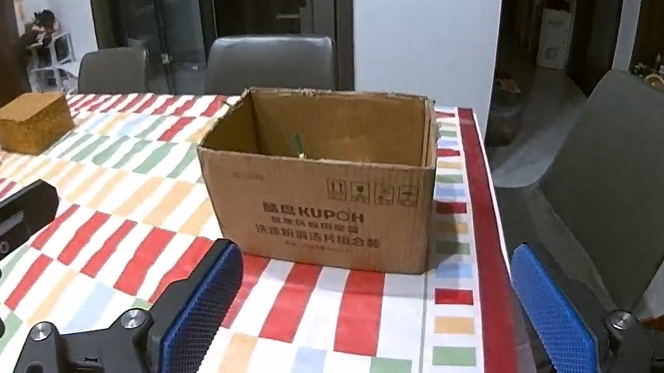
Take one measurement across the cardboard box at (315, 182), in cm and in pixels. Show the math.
Real span ≈ 20.2 cm
Edge pixels: (309, 262), (322, 91)
Span in the image = √((322 − 309)² + (262 − 91)²) = 171 px
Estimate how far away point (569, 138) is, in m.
0.78
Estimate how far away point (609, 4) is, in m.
2.42
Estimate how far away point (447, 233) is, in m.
0.44
